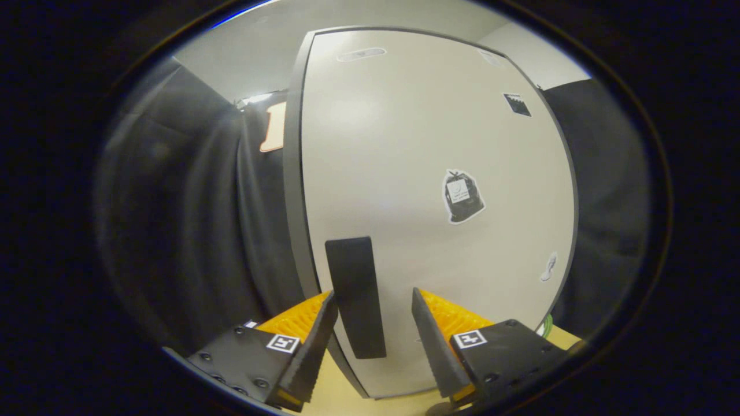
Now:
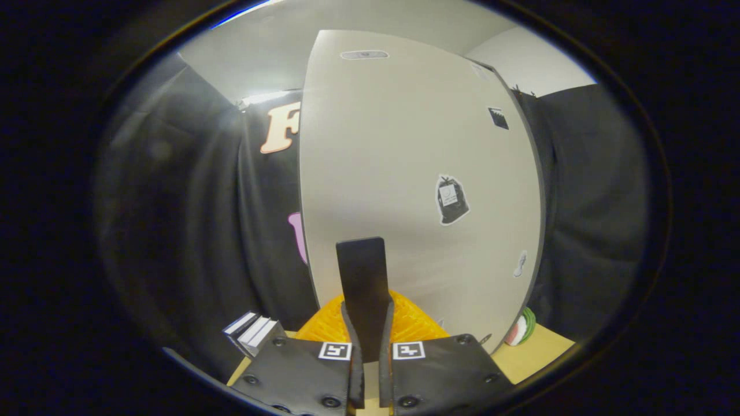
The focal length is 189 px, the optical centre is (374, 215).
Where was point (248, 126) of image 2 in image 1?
[248, 124]
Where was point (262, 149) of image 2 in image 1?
[262, 147]
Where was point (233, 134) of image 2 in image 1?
[232, 133]
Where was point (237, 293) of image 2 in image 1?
[238, 296]
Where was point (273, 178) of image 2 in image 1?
[273, 177]
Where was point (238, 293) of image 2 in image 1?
[239, 296]
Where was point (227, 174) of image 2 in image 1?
[226, 173]
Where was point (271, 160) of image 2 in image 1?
[271, 159]
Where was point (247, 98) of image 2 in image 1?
[245, 97]
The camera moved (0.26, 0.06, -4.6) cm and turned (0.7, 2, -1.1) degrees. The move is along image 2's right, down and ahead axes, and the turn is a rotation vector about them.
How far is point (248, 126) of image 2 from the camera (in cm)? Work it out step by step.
Same point in image 1: (248, 124)
Lens distortion: too large to triangulate
Depth by eye ≈ 71.8 cm
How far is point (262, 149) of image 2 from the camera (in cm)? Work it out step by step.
Same point in image 1: (262, 147)
Lens distortion: too large to triangulate
Depth by eye ≈ 71.8 cm
